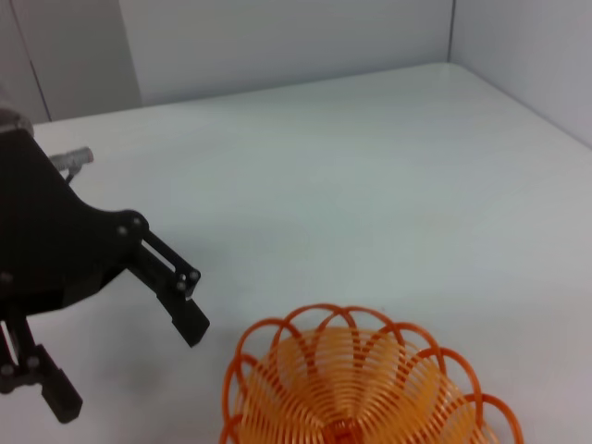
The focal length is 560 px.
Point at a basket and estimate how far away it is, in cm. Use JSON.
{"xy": [277, 337], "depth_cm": 30.2}
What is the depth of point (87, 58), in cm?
94.6
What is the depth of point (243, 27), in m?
0.661
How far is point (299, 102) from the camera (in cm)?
65.7
